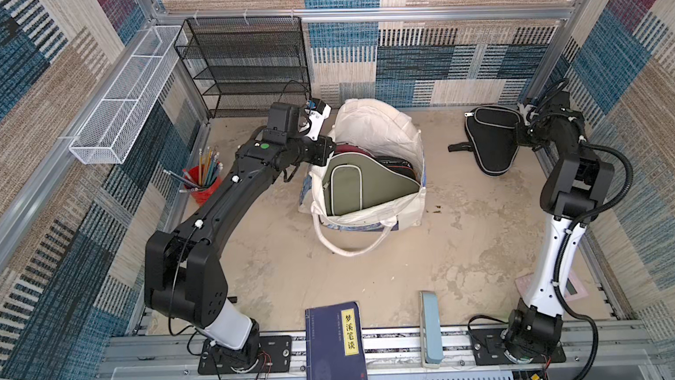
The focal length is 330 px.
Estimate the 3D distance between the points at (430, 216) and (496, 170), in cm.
25.2
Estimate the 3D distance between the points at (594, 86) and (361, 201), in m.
0.711
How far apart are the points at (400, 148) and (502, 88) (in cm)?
57.5
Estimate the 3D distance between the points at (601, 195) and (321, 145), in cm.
56.4
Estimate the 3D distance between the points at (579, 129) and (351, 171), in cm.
53.3
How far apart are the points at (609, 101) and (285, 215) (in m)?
0.916
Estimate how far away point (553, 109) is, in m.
0.828
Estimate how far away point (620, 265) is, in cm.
85.0
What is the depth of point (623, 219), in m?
0.830
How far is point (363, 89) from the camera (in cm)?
120.5
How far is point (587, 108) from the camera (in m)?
0.944
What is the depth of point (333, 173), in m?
0.858
